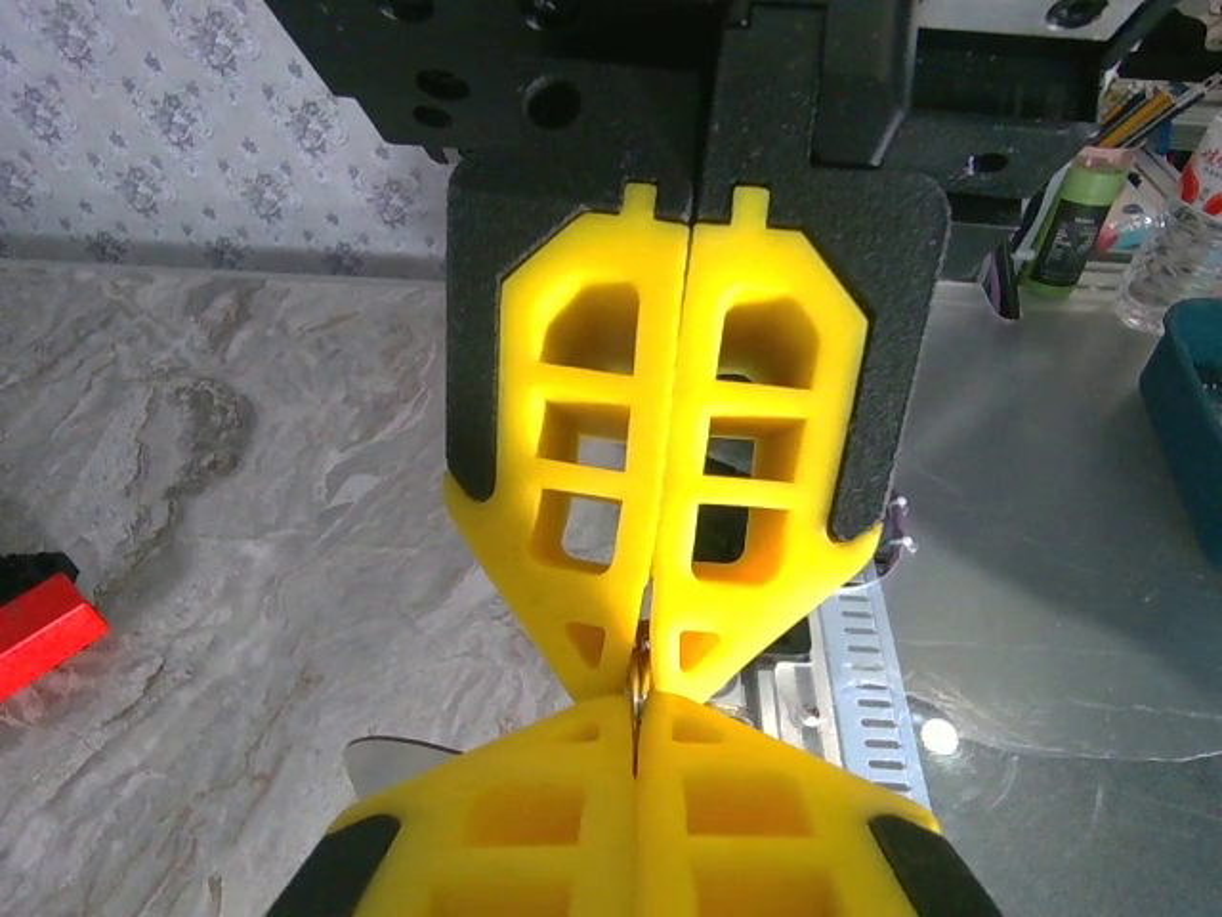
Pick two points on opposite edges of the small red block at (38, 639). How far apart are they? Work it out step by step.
Physical span: about 4.0 cm
Endpoints: (13, 600), (56, 666)
Span in the image = sqrt((56 - 13)^2 + (666 - 600)^2) = 79 px
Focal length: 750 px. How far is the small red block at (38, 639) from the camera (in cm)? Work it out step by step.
Distance = focal length * physical span / span in the image = 750 * 4.0 / 79 = 38.0 cm
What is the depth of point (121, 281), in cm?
63.1
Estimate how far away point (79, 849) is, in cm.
33.4
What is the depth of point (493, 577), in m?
0.089
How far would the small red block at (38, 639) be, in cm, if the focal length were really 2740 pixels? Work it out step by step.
Distance = focal length * physical span / span in the image = 2740 * 4.0 / 79 = 138.7 cm
